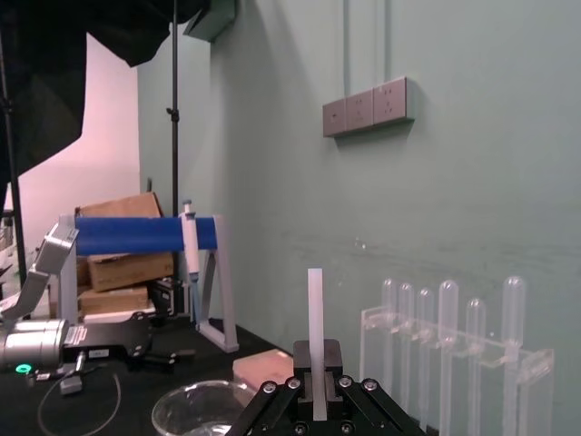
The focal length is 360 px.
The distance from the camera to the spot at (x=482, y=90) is 662 millimeters.
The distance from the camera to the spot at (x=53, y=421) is 477 millimeters.
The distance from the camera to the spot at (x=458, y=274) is 708 millimeters.
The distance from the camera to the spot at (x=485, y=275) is 668 millimeters.
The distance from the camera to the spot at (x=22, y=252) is 1060 millimeters.
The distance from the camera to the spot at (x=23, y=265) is 1071 millimeters.
